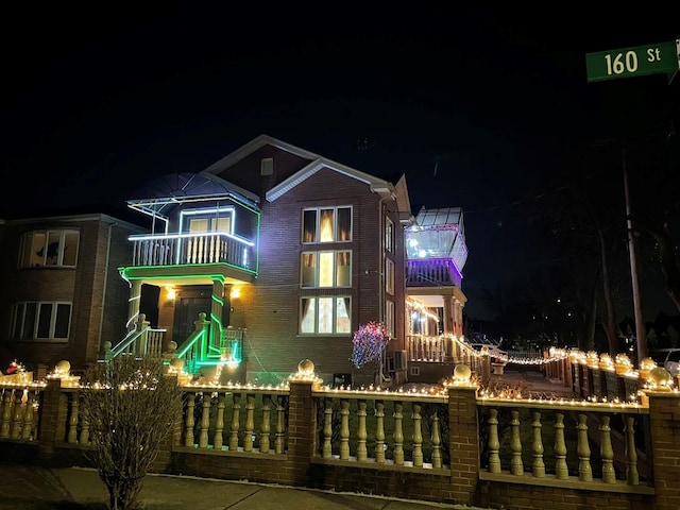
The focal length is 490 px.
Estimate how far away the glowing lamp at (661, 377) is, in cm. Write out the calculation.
Opposite edges: (647, 379), (672, 379)
Real span ≈ 27.2 cm
Span in the image = 672 - 647 = 25 px
Distance = focal length * real span / span in the image = 490 * 27.2 / 25 = 533.1 cm
